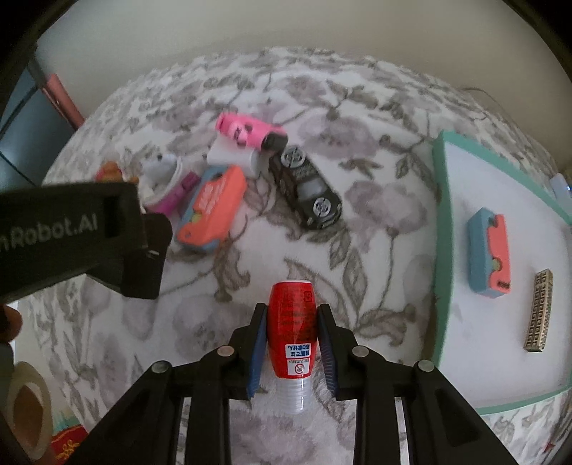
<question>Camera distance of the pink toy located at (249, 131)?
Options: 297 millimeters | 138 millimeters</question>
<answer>138 millimeters</answer>
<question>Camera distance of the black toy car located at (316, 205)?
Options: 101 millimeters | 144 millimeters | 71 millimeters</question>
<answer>144 millimeters</answer>
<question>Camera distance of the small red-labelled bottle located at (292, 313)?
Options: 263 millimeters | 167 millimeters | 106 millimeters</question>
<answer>106 millimeters</answer>
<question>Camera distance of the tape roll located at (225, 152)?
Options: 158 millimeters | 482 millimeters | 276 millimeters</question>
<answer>158 millimeters</answer>
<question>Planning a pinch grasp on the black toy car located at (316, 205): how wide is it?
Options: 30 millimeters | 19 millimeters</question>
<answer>30 millimeters</answer>
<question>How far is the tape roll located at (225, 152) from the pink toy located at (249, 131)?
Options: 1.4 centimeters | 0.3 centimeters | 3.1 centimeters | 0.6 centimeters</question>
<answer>3.1 centimeters</answer>
